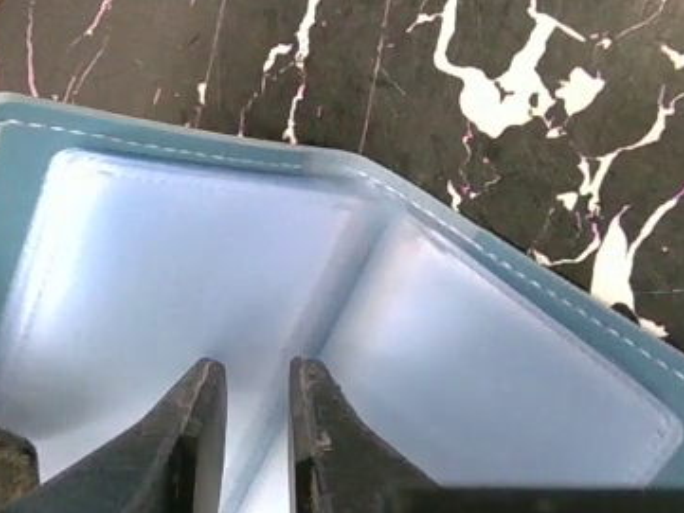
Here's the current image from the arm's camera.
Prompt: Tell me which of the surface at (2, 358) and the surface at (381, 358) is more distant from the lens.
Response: the surface at (381, 358)

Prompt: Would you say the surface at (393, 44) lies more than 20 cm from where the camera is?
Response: no

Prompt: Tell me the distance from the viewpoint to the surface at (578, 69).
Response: about 14 cm

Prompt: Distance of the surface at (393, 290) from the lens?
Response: about 16 cm

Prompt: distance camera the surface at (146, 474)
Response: about 9 cm

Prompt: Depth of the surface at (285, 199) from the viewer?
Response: about 15 cm

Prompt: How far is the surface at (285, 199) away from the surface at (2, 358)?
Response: about 5 cm

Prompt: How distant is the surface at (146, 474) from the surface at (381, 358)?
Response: about 8 cm

